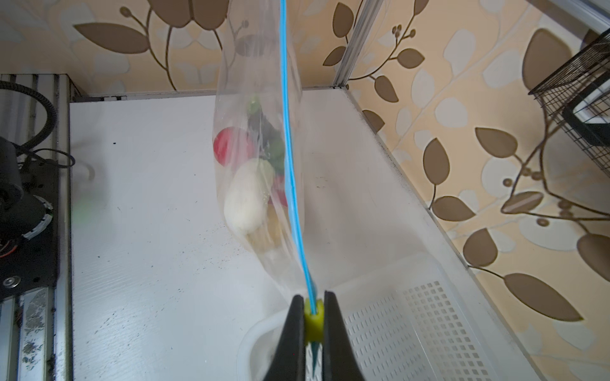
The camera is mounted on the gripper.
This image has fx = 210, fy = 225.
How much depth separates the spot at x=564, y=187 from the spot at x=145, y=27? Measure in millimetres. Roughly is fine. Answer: 64 millimeters
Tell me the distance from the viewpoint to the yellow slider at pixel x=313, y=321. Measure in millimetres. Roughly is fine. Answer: 84 millimeters
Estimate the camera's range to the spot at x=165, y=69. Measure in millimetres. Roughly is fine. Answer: 526 millimeters
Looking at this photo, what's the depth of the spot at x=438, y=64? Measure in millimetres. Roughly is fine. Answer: 514 millimeters
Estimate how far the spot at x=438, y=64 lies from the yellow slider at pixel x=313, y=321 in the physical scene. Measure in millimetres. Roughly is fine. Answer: 616 millimeters
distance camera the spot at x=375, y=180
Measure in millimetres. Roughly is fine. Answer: 583 millimeters
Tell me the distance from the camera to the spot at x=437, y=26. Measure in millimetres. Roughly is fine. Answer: 499 millimeters
